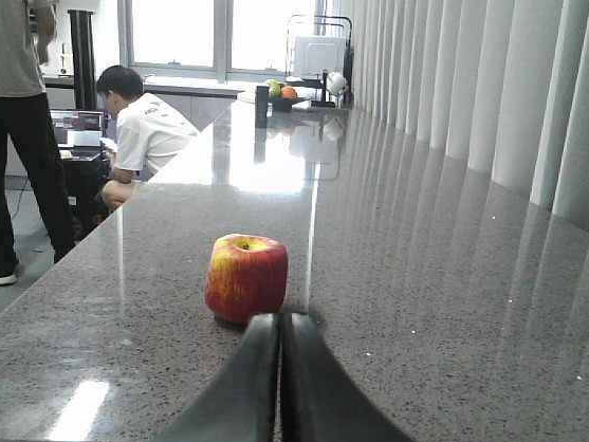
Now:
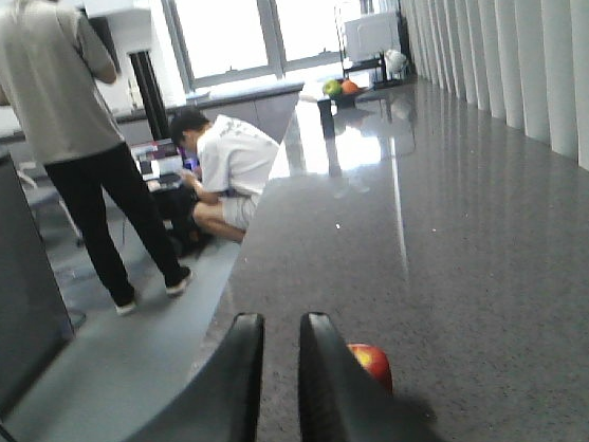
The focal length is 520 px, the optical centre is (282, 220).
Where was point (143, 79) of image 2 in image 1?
[78, 41]
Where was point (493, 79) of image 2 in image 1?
[424, 104]
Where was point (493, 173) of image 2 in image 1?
[412, 175]
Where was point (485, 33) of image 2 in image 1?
[426, 58]
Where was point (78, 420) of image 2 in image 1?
out of view
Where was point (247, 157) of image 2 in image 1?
[169, 141]
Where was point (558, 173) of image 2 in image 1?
[471, 184]
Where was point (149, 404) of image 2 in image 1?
hidden
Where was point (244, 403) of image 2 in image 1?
on the gripper
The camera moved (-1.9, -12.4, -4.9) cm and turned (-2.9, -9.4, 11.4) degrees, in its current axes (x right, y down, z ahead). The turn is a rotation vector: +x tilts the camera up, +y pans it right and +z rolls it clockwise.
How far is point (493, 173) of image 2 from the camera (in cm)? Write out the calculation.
Match in image 1: (412, 175)
Lens distortion: small
With the camera's turn undone = (412, 175) rotated by (2.9, 9.4, -11.4) degrees = (493, 110)
Disparity in y = 110 - 173 = -63 px
Pixels from centre = 110 - 220 = -110 px
Depth = (focal length × move down - pixels from centre × move ahead) / disparity = (520 × (-12.4) - (-110) × (-4.9)) / (-63) = (-6448 - 539) / (-63) = -6987 / (-63) = 110.9 cm
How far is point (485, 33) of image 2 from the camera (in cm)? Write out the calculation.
Match in image 1: (426, 58)
Lens distortion: small
With the camera's turn undone = (426, 58) rotated by (2.9, 9.4, -11.4) degrees = (485, -18)
Disparity in y = -18 - 33 = -51 px
Pixels from centre = -18 - 220 = -238 px
Depth = (focal length × move down - pixels from centre × move ahead) / disparity = (520 × (-12.4) - (-238) × (-4.9)) / (-51) = (-6448 - 1166.2) / (-51) = -7614.2 / (-51) = 149.3 cm
